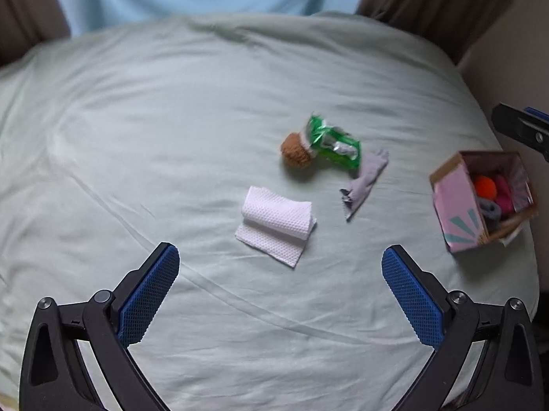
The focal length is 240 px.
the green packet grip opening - 53 mm.
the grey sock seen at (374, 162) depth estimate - 383 mm.
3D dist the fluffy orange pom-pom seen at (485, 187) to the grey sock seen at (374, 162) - 257 mm.
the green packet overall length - 101 mm.
